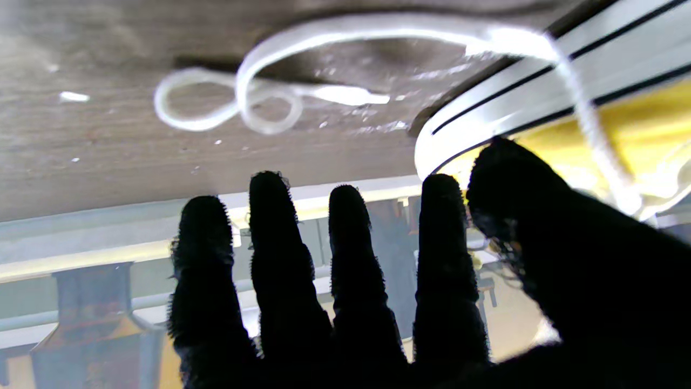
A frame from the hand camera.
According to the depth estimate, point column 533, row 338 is 20 inches from the camera.
